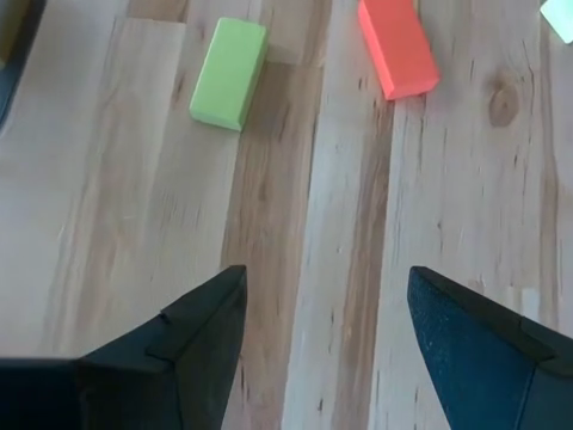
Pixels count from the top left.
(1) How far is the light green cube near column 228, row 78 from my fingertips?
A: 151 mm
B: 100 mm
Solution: A
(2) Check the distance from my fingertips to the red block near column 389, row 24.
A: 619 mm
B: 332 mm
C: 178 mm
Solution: C
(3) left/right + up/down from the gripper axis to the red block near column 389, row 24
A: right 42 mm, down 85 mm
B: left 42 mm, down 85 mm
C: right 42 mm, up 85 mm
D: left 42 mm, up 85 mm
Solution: C
